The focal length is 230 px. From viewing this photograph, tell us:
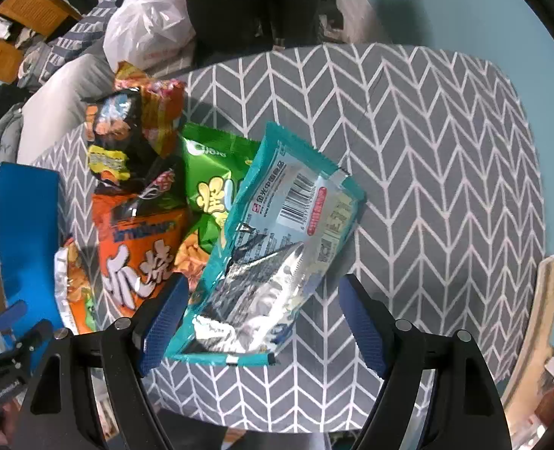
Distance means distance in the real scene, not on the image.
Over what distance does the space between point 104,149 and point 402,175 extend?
24.8cm

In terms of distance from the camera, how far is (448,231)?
15.9 centimetres

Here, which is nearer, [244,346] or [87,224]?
[244,346]

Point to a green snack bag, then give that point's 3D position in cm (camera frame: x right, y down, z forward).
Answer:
(212, 175), at (-3.8, -2.9, 13.5)

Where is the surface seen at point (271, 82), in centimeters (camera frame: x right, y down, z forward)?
(-0.3, -12.4, 17.9)

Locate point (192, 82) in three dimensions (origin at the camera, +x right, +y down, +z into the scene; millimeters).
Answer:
(-82, -141, 192)

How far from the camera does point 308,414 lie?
178mm

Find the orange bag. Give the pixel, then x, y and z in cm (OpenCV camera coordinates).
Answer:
(139, 251), at (-8.4, 1.7, 12.7)

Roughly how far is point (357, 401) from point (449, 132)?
0.263m

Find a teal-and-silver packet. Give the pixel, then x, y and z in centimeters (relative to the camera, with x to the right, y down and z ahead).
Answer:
(269,256), at (-0.4, 1.6, 11.9)

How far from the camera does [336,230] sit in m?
0.147

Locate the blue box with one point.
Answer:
[27,229]

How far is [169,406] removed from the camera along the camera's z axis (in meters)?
0.203

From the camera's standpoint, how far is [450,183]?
6.22 inches

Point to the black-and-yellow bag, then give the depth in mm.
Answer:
(117, 142), 147 mm

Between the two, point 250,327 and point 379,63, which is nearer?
point 250,327

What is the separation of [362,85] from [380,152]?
6.3 cm

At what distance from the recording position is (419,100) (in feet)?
0.522

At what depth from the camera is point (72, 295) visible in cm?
17.9

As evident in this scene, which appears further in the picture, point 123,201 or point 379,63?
point 379,63

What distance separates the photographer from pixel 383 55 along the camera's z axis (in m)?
0.161

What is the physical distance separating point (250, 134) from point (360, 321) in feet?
0.526
